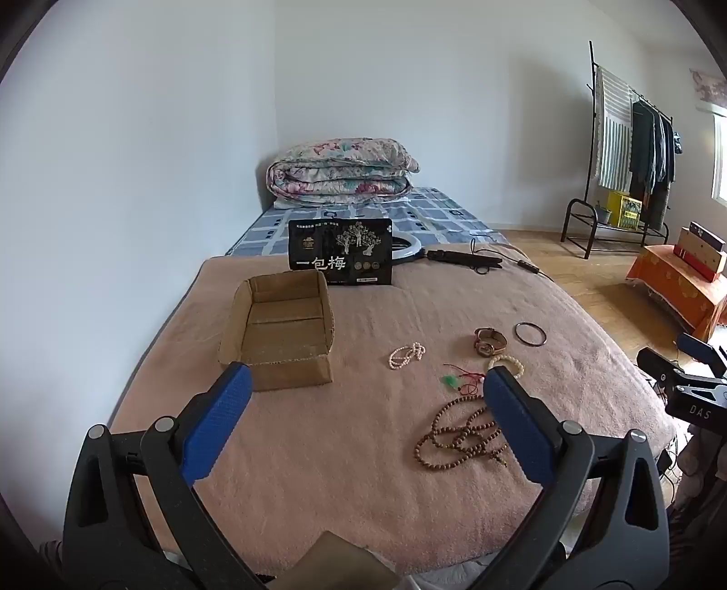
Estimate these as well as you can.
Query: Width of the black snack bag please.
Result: About 146 millimetres across.
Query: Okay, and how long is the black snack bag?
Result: Probably 233 millimetres.
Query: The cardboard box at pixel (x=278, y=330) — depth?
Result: I'd estimate 496 millimetres.
